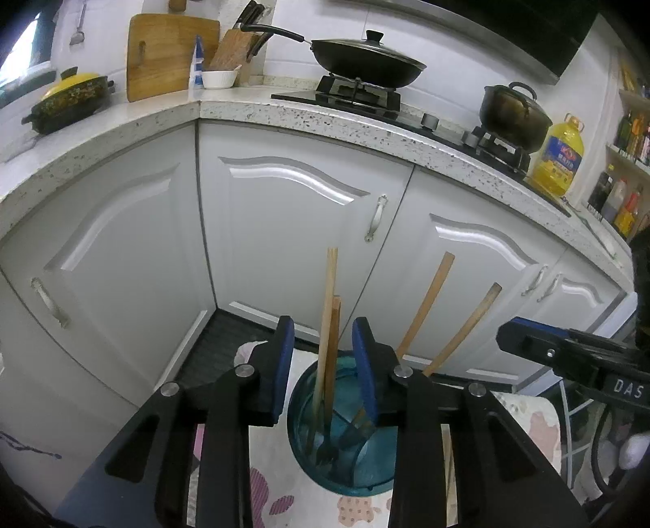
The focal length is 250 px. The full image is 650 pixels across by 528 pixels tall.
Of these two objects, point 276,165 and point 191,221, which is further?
point 191,221

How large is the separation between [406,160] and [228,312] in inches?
31.48

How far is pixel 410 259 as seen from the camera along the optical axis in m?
0.53

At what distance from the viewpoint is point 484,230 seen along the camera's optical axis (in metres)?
0.43

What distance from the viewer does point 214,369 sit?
729 mm

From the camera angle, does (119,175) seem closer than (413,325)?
No

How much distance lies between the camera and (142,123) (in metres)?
0.27

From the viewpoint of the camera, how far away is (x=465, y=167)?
34.7cm

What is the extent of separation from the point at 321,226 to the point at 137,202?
1.239 ft

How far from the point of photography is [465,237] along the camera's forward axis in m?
0.46

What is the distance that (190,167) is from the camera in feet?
1.55

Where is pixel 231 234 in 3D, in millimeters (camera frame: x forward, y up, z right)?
(608, 79, -230)

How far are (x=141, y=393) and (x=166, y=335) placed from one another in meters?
0.18

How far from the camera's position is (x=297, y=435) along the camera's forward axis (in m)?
0.15

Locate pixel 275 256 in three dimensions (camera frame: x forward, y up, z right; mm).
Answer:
(619, 24, -115)

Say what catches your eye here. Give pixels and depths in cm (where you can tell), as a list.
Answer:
- lid (374, 46)
- yellow oil bottle (559, 156)
- speckled counter (284, 112): 36.5 cm
- wooden cutting board (163, 55)
- round blue glass jar (303, 406)

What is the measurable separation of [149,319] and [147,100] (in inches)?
22.02

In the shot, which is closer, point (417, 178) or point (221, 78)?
point (417, 178)
